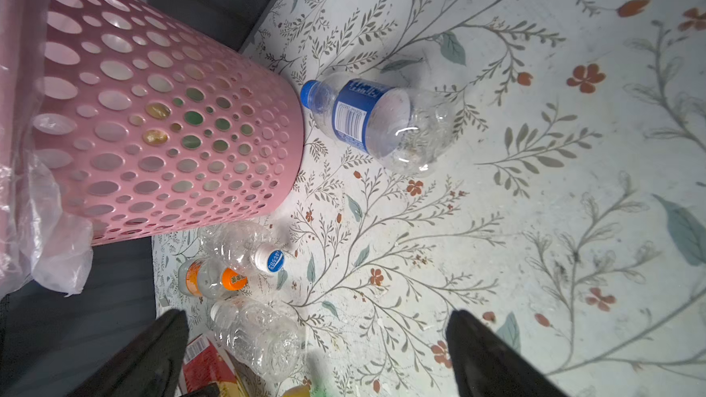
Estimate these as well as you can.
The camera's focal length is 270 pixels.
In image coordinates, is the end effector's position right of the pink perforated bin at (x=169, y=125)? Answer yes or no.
yes
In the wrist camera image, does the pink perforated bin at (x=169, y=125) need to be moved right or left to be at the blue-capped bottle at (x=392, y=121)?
right
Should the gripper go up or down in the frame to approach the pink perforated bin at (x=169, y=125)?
up
